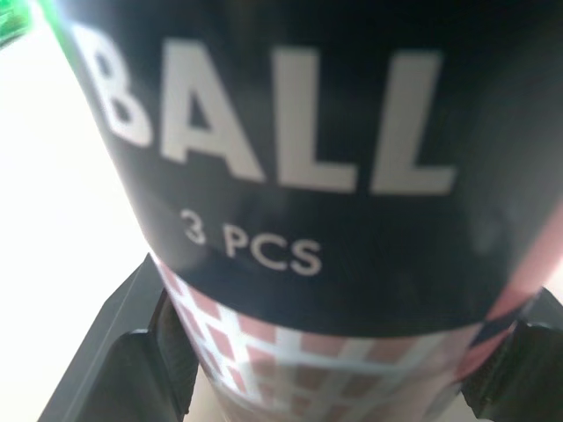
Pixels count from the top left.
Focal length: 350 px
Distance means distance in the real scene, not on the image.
(1) How far from the spot at pixel x=152, y=330 is the spot at pixel x=179, y=84?
Solution: 4.1 centimetres or so.
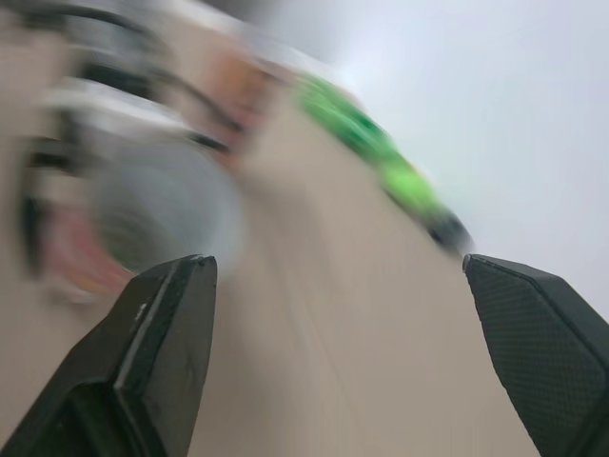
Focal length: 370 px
(2) How far from the spot at pixel x=221, y=95 is the spot at pixel x=554, y=310?
Solution: 33.1 centimetres or so.
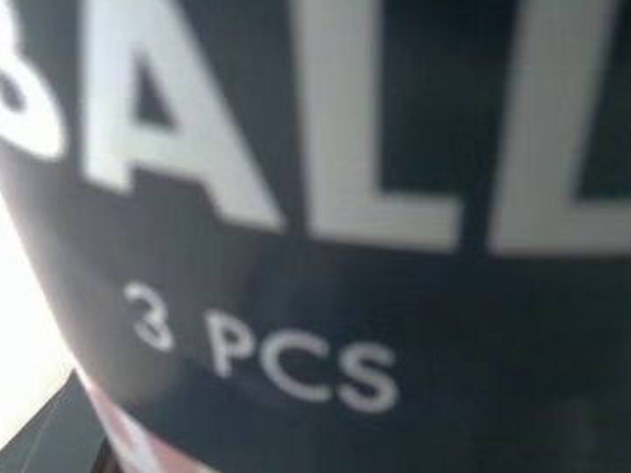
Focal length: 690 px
(3) How far from the spot at pixel x=205, y=133 is the spot at pixel x=258, y=216?
Solution: 0.5 centimetres or so.
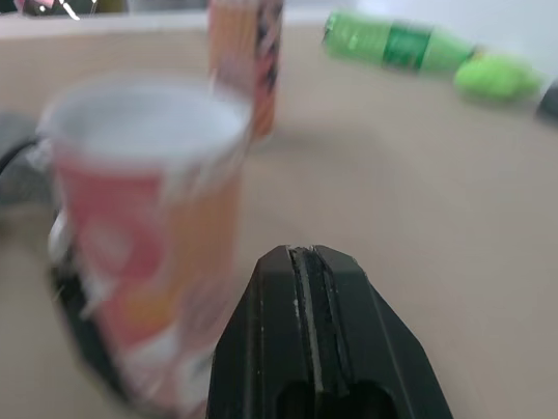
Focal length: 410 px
(4) How far from the spot at pixel x=266, y=74 is the spot at pixel x=339, y=327?
Solution: 33.0 centimetres or so.
